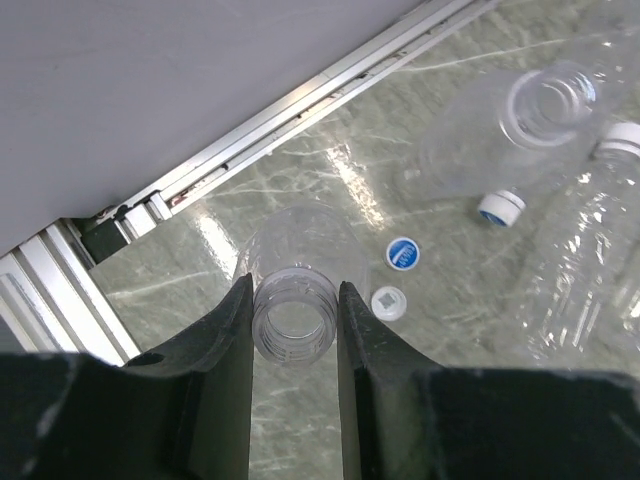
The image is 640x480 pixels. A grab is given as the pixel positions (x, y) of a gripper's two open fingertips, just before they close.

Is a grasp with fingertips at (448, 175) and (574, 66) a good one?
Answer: Yes

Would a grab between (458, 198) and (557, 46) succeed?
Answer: Yes

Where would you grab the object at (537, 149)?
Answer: [[440, 96], [591, 148]]

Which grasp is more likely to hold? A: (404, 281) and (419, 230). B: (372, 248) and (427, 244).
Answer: B

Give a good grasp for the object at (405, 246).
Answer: [[373, 233], [425, 273]]

